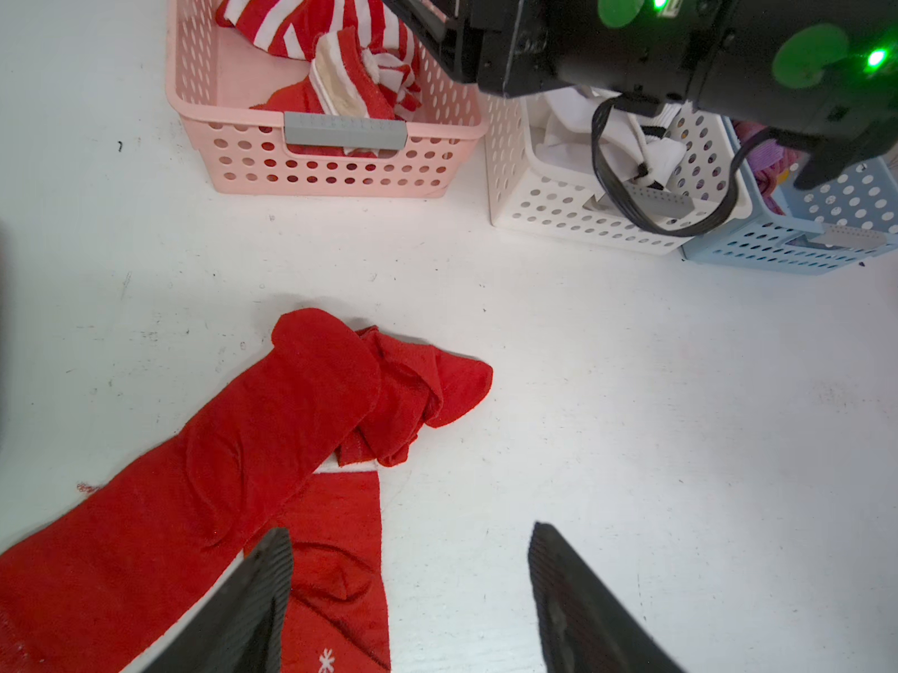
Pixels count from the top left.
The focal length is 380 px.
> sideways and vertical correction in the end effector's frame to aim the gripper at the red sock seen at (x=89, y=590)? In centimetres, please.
17.1cm to the left, 11.7cm down.
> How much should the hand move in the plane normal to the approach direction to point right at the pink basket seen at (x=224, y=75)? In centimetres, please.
16.8cm to the left, 12.6cm up.
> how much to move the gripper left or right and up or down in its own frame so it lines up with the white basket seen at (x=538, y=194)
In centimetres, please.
10.1cm to the right, 4.3cm up.
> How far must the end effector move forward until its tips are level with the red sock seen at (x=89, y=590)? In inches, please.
2.3in.
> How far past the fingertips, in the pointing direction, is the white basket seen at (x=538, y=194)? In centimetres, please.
25.5cm.
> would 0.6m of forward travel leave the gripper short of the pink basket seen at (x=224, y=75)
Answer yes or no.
No.
